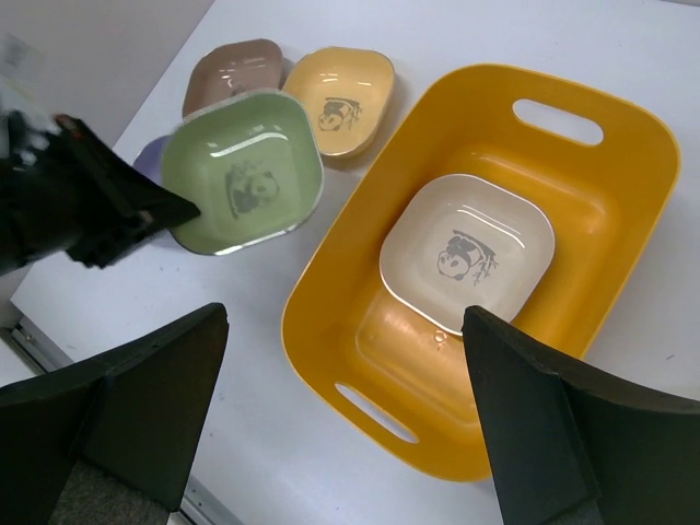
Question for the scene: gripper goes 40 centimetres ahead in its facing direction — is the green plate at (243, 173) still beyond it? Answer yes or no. no
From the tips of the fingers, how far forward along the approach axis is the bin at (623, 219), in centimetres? 19.4 centimetres
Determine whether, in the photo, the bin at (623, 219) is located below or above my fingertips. above
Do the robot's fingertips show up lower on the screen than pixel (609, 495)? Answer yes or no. no
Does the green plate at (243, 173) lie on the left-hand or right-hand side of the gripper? left
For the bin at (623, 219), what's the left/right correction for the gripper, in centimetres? right: 24.2 centimetres
